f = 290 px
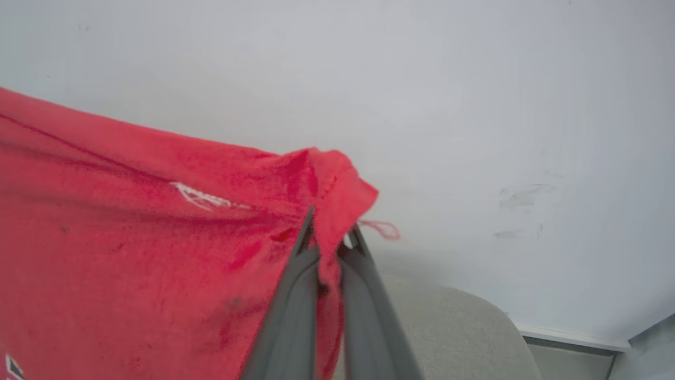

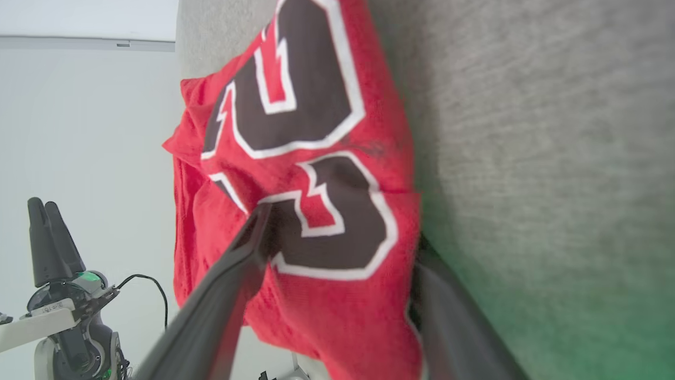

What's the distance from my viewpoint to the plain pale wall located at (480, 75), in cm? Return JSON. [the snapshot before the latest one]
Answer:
{"estimate_cm": 39.7}
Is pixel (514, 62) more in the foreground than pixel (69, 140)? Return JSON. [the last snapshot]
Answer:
{"estimate": true}
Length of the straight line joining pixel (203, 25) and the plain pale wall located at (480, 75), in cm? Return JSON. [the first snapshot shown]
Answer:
{"estimate_cm": 38.7}
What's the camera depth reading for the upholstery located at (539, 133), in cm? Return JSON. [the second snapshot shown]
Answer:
{"estimate_cm": 5.7}
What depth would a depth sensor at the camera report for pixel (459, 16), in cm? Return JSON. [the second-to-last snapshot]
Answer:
{"estimate_cm": 36.0}
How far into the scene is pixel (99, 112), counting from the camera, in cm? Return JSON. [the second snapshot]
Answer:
{"estimate_cm": 84.7}
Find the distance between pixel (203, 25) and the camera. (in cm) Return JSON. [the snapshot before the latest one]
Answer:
{"estimate_cm": 38.8}
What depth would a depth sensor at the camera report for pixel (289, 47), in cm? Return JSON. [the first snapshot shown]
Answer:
{"estimate_cm": 39.6}
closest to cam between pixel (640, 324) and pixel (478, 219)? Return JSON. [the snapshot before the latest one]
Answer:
{"estimate": "pixel (478, 219)"}
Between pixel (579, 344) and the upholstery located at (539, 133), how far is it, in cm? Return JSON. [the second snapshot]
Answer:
{"estimate_cm": 4.8}
